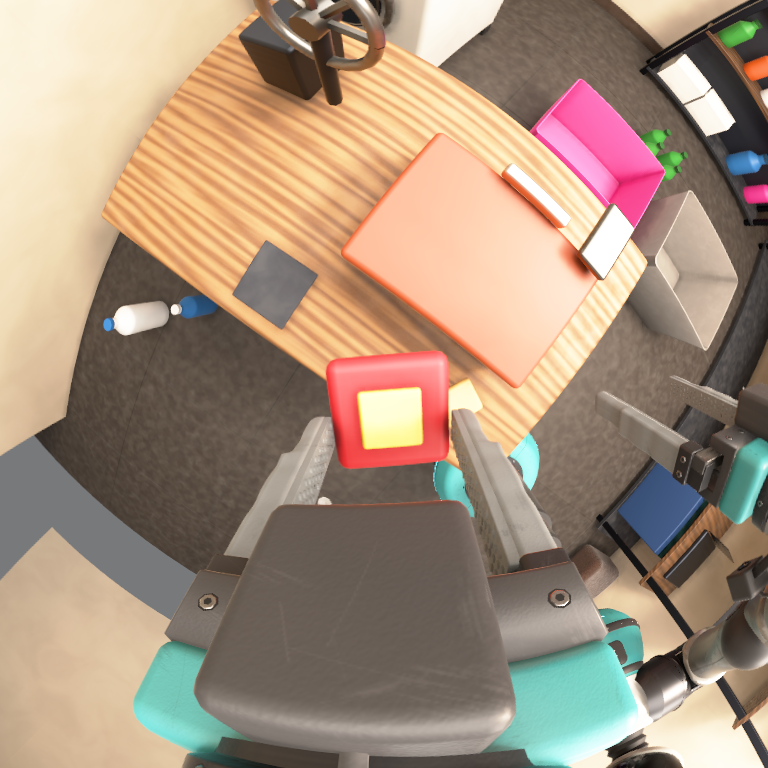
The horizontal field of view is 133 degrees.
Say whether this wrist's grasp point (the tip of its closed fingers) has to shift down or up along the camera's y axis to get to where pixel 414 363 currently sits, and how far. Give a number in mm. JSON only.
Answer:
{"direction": "up", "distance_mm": 32}

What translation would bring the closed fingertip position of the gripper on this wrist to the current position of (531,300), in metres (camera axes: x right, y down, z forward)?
(0.176, -0.124, 0.201)

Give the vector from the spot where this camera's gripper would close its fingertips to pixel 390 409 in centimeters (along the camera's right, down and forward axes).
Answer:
(-0.1, -1.0, -1.2)

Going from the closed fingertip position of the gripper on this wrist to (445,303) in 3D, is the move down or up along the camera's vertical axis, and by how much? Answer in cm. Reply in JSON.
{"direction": "up", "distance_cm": 11.5}

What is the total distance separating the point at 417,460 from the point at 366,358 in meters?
0.059

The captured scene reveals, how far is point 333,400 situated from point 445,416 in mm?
56

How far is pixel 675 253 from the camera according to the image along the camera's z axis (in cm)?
105.3

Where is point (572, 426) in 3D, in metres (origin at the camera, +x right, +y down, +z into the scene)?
(0.876, 0.197, 1.364)

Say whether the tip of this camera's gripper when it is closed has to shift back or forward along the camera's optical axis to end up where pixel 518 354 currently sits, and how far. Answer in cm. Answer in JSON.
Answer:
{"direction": "forward", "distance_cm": 22.1}

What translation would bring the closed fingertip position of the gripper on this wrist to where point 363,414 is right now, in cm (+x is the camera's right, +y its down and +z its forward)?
(-1.4, -0.8, -1.1)

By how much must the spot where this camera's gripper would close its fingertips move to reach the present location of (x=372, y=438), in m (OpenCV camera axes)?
(-0.010, 0.004, -0.008)

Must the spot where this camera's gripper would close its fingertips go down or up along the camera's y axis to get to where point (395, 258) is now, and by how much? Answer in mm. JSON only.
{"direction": "up", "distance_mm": 163}

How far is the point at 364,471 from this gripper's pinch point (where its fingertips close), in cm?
128.4

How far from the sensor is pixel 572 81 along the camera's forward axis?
88.5cm

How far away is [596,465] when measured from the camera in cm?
143.6

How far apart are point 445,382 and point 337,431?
59mm

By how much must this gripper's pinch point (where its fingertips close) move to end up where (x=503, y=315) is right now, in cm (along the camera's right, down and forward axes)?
(13.9, -10.4, 20.6)

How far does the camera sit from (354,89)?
14.66 inches

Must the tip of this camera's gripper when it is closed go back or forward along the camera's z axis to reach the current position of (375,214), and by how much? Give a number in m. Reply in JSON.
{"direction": "forward", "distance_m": 0.171}

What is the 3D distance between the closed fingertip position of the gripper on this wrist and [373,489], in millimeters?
1337
